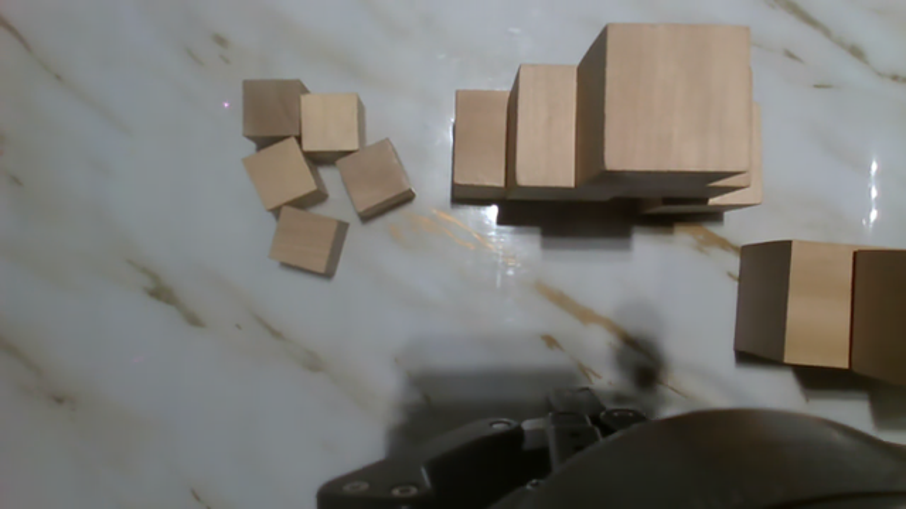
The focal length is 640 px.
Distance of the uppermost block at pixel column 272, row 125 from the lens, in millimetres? 329 millimetres.
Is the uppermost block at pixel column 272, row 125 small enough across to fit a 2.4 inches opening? Yes.
